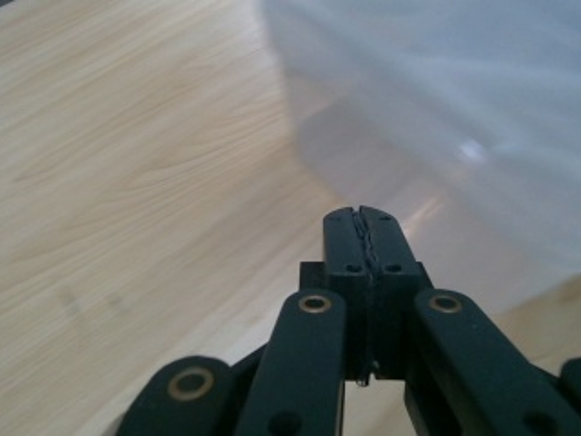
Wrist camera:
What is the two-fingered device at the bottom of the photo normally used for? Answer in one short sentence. It is used to grasp, hold and release objects.
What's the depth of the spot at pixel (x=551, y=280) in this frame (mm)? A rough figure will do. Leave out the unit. 212
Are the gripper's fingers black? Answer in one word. Yes
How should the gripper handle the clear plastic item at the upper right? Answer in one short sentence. Grip it gently by an edge so the plastic doesn't crease or crack.
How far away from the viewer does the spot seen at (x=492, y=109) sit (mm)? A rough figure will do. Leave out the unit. 267
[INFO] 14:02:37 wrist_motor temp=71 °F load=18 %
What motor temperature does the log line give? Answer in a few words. 71 °F
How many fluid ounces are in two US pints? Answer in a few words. 32 fluid ounces
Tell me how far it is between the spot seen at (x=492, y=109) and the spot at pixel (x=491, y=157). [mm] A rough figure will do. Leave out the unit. 41
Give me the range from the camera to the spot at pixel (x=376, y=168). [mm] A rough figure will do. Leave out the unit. 253
